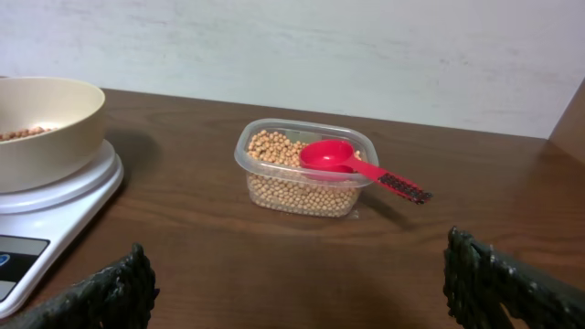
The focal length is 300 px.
1. How much lateral travel brings the tool tip in line with the bowl at x=53, y=103?
left by 28.7 centimeters
2. How far ahead of the fingertips, along the gripper's axis, is the bowl at x=53, y=103?
approximately 27.8 centimeters
3. Moving forward 11 centimeters along where it's aimed, does the hand stay short of the scale at x=47, y=213? Yes or no?
yes
4. How far sideways must you move the gripper to be aligned with the scoop at x=327, y=154?
right by 4.2 centimeters
5. Depth to the scoop at x=327, y=154, please.
approximately 34.0 centimeters
6. how much to nudge the hand left or right for the scale at x=47, y=213
left by 23.2 centimeters
